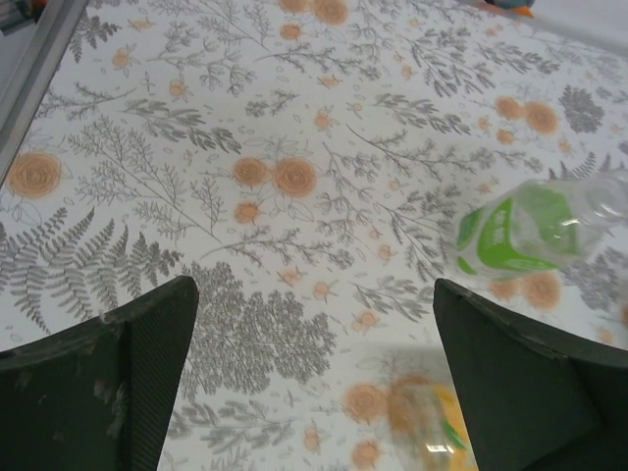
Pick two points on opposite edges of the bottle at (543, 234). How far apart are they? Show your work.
Real size ≈ 6.4 cm
Edge pixels: (536, 180), (548, 269)
Apparent size = sqrt((548 - 536)^2 + (269 - 180)^2) = 90 px
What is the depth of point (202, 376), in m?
0.298
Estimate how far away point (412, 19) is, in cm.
43.2
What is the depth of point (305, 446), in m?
0.298
